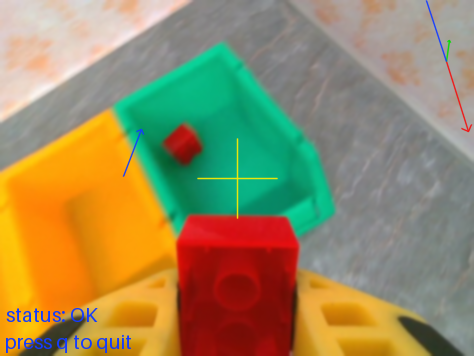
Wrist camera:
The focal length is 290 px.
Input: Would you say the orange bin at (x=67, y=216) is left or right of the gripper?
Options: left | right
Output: left
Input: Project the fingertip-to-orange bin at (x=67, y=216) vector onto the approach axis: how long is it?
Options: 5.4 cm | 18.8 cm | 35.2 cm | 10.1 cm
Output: 18.8 cm
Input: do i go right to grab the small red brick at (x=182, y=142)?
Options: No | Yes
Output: No
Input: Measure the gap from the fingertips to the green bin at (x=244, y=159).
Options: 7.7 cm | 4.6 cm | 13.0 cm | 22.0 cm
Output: 22.0 cm
